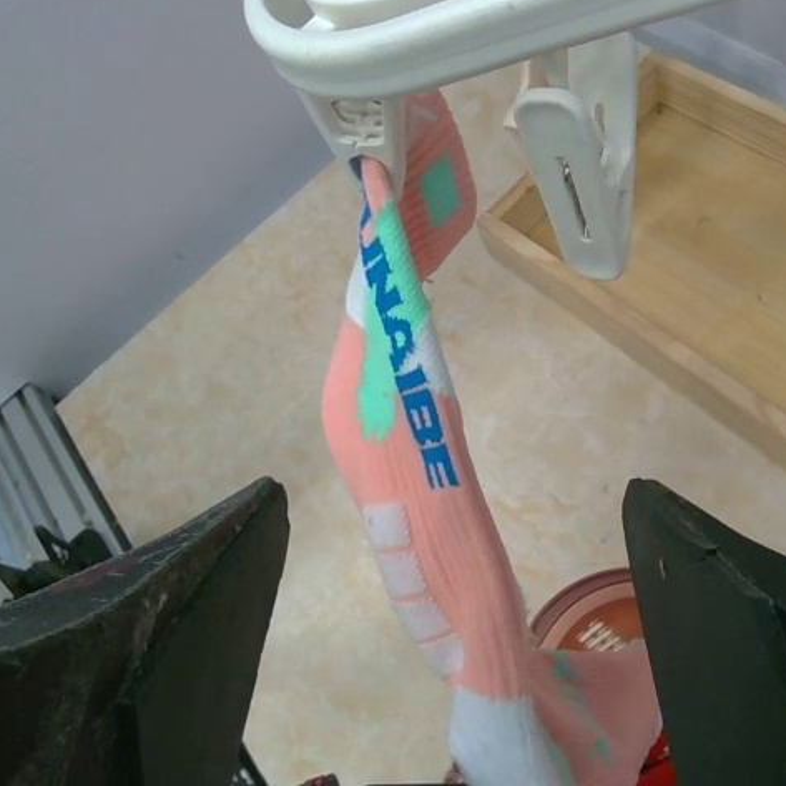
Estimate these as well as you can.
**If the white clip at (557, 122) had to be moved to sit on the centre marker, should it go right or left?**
Left

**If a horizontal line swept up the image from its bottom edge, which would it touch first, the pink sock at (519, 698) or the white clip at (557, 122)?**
The pink sock

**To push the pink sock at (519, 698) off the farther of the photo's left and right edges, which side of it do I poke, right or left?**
Right

